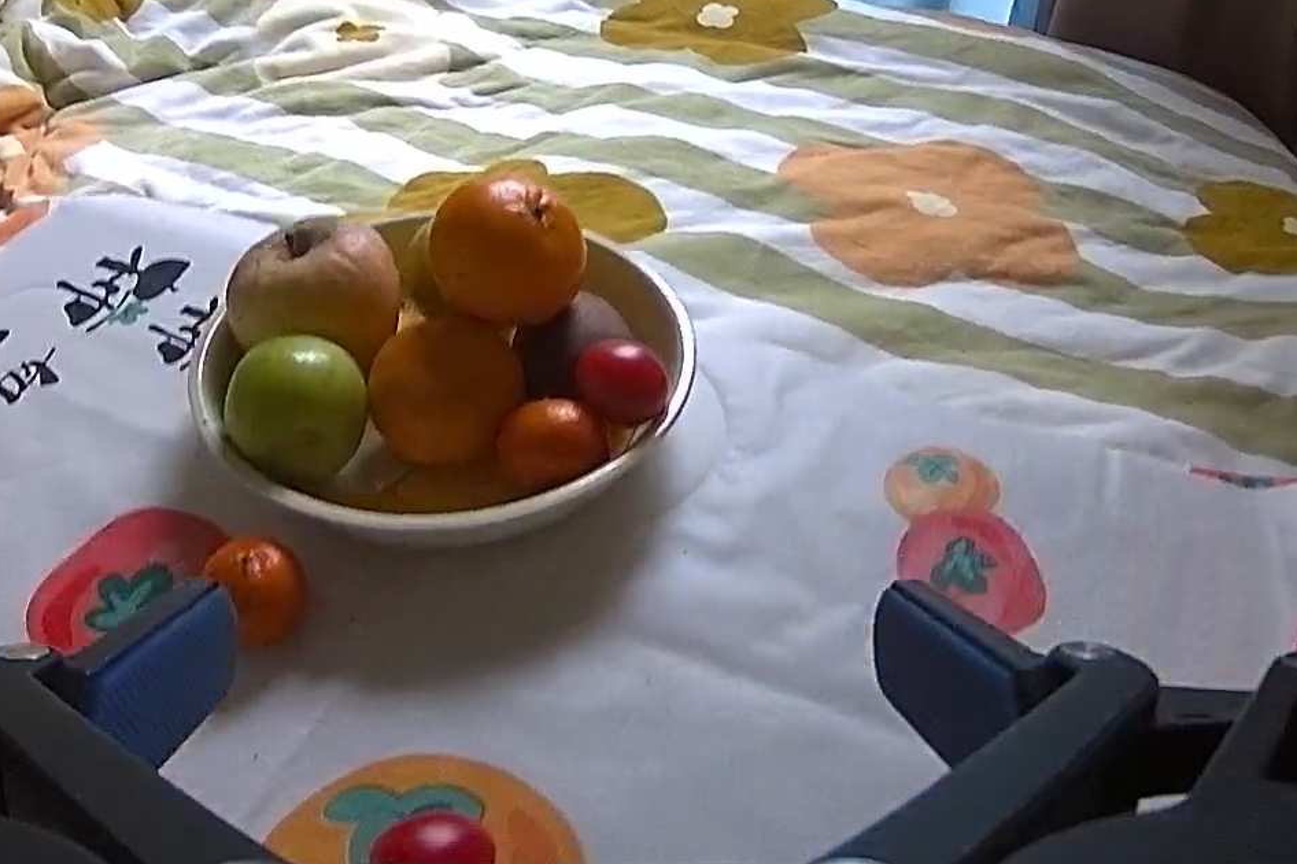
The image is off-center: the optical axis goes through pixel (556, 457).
**Question:** Estimate the camera-relative 3D coordinates of the green apple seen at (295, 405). Units: cm. Axes: x forward, y left, z up.
**Answer:** (35.2, 8.9, -1.9)

